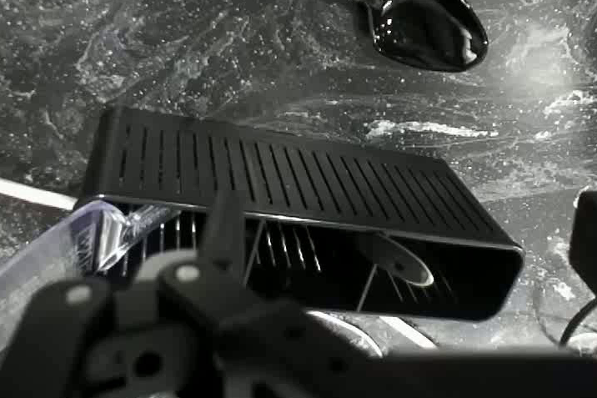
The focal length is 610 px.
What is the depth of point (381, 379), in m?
0.080
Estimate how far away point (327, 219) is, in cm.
32.5
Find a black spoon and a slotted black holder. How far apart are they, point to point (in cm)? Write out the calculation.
Black spoon: at (428, 32), depth: about 37.7 cm
Slotted black holder: at (328, 192), depth: about 35.5 cm
Gap across the image: about 11.6 cm
Depth gap = 37.7 - 35.5 = 2.2 cm
Distance = sqrt(gap across the image^2 + depth gap^2) = sqrt(11.6^2 + 2.2^2) = 11.8 cm
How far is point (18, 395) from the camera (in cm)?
8.5
